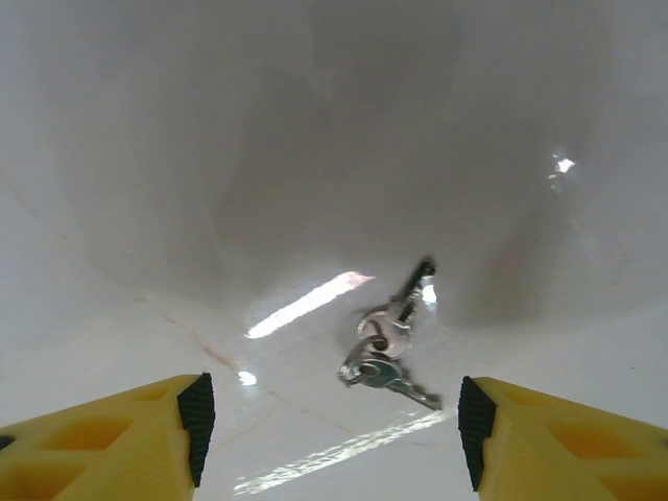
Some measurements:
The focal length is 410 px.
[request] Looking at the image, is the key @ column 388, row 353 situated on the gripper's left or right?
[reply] right
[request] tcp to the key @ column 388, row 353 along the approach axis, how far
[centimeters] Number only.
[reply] 1.9
